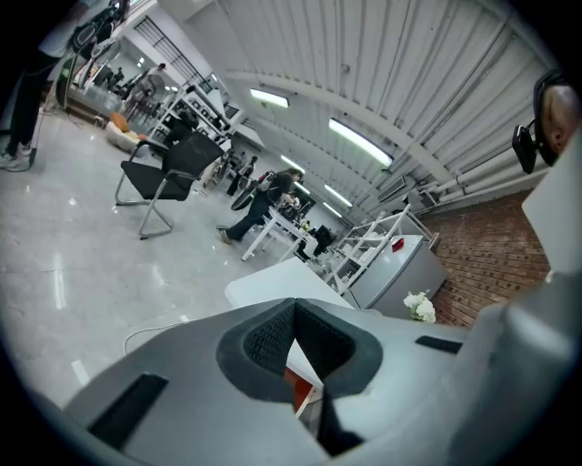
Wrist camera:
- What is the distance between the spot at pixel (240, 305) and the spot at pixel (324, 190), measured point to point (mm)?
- Estimated: 5264 mm.
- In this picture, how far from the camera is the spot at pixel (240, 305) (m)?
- I'd estimate 0.221 m.
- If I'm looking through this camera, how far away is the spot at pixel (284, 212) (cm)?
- Approximately 227.4 cm.
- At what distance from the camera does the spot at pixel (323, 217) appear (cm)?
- The camera is 532.3 cm from the spot at pixel (323, 217).
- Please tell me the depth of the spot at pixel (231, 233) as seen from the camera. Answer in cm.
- Its depth is about 201.9 cm.
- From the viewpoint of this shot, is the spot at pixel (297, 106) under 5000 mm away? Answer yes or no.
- yes
